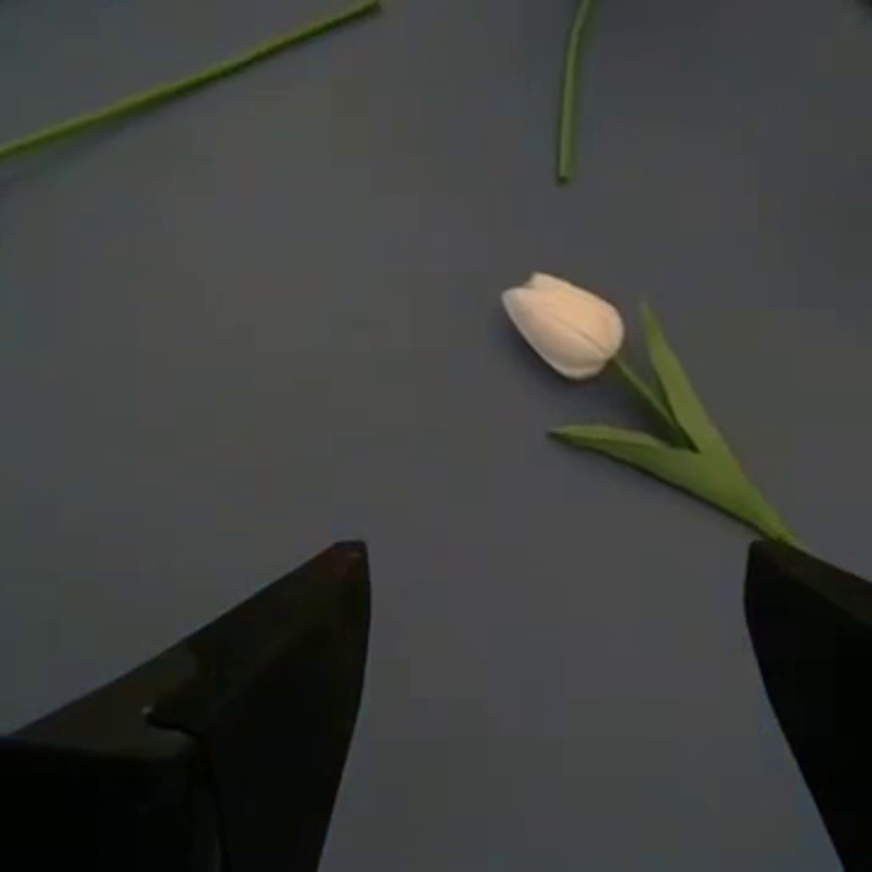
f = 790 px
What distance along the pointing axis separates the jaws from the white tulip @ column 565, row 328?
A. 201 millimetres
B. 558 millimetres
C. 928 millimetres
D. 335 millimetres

A.

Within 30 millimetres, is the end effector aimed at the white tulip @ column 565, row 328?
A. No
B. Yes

B.

